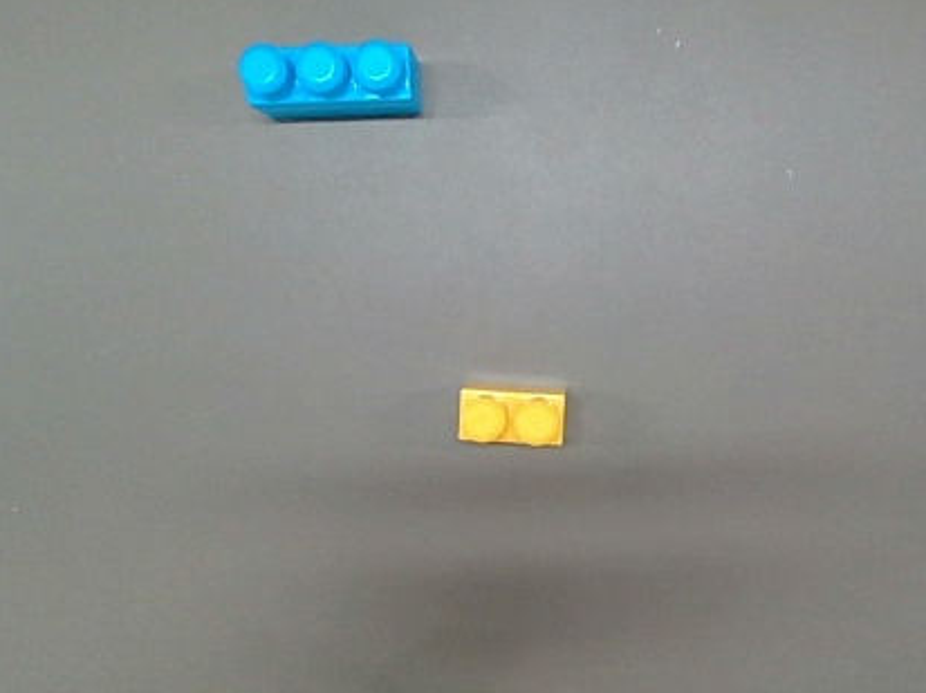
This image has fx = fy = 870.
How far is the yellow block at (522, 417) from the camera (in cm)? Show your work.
Real size ≈ 6.1 cm
Endpoints: (461, 415), (564, 419)
Size in pixels = √((564 - 461)² + (419 - 415)²) = 103 px
Distance from the camera = focal length × real size / size in pixels = 870 × 6.1 / 103 = 51.5 cm
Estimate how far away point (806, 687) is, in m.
0.585
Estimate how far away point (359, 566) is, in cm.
56.9
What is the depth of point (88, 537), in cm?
56.4
